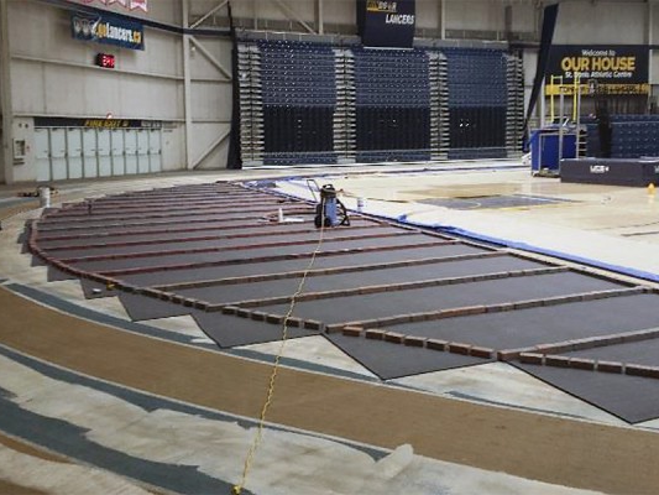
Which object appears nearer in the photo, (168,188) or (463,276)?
(463,276)

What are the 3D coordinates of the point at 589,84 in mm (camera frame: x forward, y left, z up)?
(33785, -10793, 6758)

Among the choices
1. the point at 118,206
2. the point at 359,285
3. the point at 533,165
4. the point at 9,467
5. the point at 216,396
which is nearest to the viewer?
the point at 9,467

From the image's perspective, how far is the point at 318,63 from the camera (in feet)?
109

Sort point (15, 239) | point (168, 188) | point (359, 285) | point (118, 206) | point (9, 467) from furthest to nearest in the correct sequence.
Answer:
point (168, 188), point (118, 206), point (15, 239), point (359, 285), point (9, 467)

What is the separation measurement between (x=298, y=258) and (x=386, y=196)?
29.3ft

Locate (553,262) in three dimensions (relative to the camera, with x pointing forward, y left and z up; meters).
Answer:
(9.06, -2.49, -0.17)

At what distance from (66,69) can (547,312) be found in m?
21.2

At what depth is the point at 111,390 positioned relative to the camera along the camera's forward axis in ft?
16.1

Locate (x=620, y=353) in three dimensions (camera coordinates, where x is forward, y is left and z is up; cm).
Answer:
(554, -198, -72)

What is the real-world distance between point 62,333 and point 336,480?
3.47 metres

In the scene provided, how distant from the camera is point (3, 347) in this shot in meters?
5.97

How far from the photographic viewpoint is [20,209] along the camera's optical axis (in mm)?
16494

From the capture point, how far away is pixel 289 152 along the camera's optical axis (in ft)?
108

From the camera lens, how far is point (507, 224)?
40.8ft

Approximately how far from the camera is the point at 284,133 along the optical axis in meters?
32.8

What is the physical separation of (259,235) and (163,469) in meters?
8.20

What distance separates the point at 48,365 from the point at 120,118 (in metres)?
22.9

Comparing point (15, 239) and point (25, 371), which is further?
point (15, 239)

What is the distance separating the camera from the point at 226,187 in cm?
2161

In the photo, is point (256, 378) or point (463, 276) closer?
point (256, 378)

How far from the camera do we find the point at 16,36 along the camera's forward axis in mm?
22835

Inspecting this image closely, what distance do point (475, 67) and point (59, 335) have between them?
32111 millimetres
